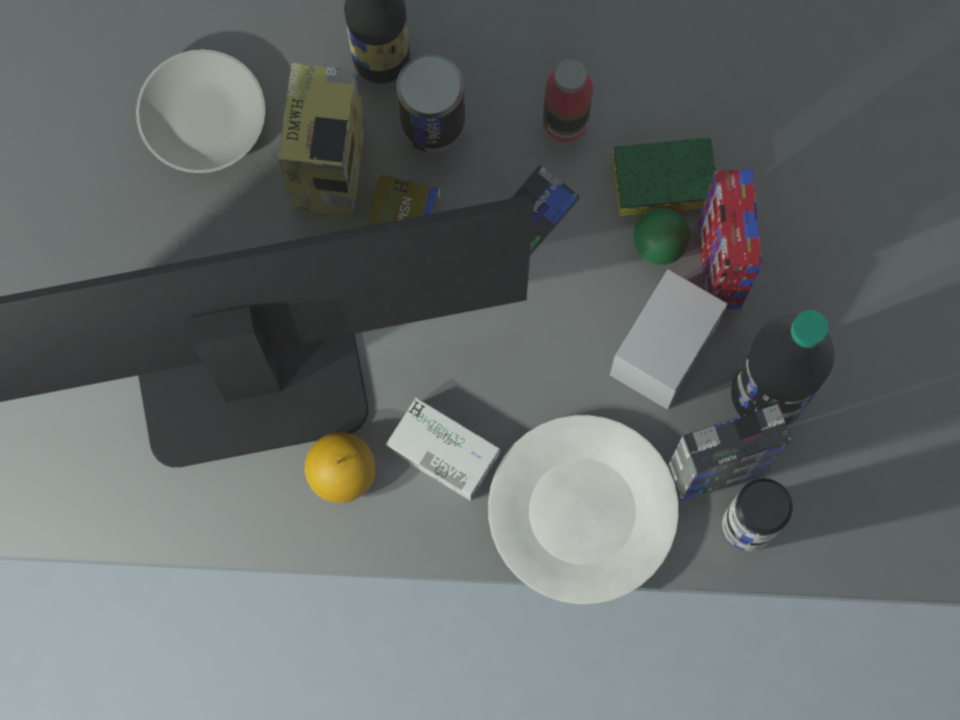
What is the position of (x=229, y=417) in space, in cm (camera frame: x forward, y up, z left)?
(227.1, -5.7, 24.9)

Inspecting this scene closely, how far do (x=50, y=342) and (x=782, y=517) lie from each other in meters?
0.69

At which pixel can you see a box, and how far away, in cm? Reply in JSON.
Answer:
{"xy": [443, 449], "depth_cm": 224.0}

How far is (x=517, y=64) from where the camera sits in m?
2.36

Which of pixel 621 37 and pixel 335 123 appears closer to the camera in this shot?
pixel 335 123

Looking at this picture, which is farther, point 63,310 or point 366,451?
point 366,451

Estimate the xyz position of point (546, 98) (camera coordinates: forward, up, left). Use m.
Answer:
(2.251, 0.258, -0.066)

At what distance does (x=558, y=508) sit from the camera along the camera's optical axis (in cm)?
225.8

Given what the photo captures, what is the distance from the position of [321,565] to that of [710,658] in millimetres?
987

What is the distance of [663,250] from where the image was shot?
226.5 centimetres

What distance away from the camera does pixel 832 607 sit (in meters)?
3.11

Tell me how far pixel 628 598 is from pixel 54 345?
1.28 meters

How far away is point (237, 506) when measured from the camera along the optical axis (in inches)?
89.10

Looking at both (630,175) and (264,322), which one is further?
(630,175)

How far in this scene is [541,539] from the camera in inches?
88.64

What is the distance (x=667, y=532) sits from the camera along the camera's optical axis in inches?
88.07

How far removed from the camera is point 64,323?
6.416 feet

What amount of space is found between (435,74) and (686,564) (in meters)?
0.54
